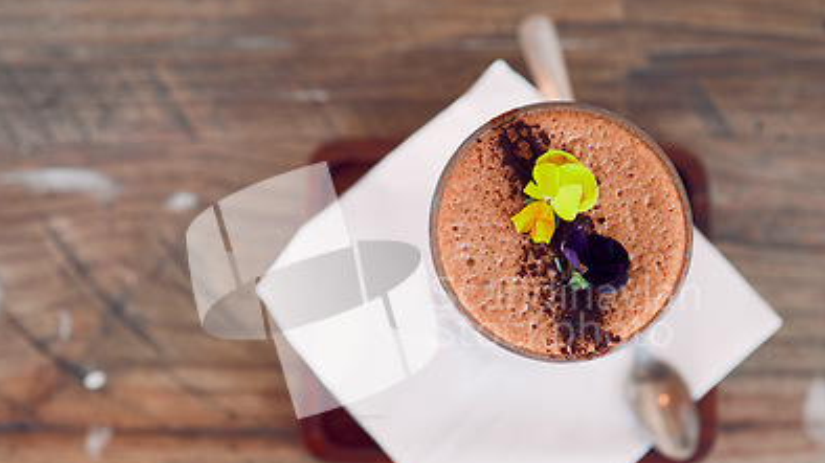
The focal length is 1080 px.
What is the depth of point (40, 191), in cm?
43.0
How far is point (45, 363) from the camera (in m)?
0.425
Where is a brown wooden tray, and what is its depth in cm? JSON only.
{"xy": [350, 434], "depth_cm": 40.4}
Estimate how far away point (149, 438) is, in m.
0.421
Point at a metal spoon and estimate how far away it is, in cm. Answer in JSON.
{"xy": [648, 371], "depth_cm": 37.2}
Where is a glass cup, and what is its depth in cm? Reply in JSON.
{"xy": [543, 112], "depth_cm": 36.3}
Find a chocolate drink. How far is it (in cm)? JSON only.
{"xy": [541, 269], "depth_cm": 35.7}
